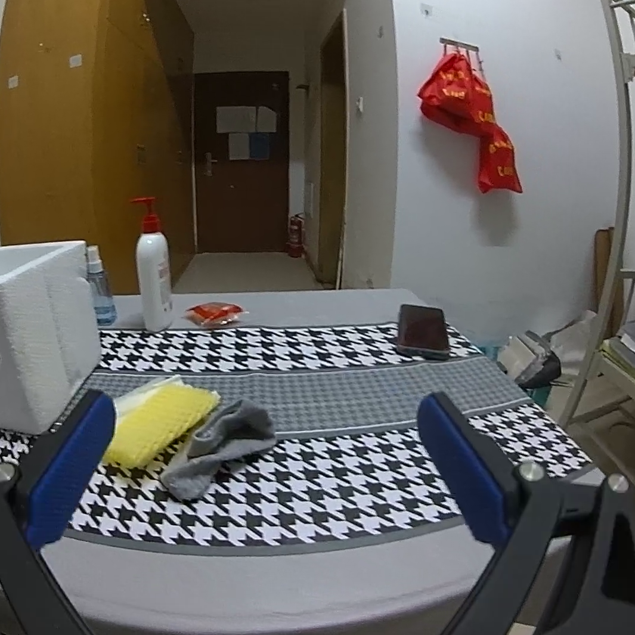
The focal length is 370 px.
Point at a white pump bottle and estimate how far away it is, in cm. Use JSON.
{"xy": [153, 279], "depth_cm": 51.0}
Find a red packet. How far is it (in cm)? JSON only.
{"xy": [216, 313], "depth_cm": 54.4}
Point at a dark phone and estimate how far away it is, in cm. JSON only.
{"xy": [423, 331], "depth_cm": 49.9}
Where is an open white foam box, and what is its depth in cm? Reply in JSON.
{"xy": [15, 330], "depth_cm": 26.5}
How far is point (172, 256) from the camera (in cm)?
297.1
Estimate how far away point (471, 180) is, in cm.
134.1
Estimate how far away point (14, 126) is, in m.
1.300
